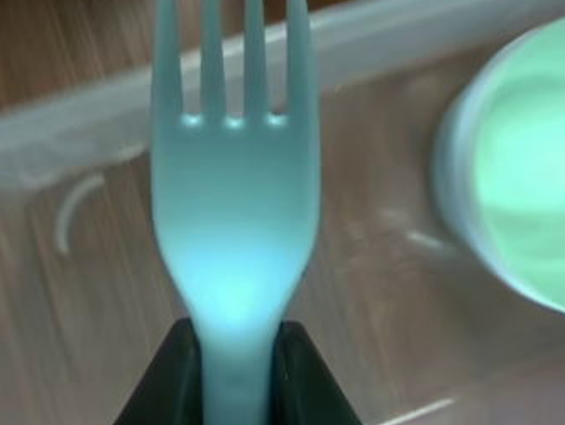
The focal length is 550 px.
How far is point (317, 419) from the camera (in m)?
0.061
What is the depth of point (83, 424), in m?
0.248
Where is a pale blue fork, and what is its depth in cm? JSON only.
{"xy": [237, 165], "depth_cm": 8.6}
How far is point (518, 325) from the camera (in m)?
0.277
